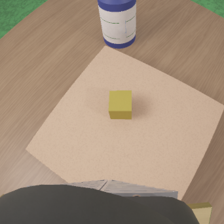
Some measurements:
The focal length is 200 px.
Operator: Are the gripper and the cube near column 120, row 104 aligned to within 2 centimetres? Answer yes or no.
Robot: no
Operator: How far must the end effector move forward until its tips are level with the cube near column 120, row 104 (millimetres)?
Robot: ~118 millimetres
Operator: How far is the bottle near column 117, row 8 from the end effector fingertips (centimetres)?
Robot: ~27 centimetres
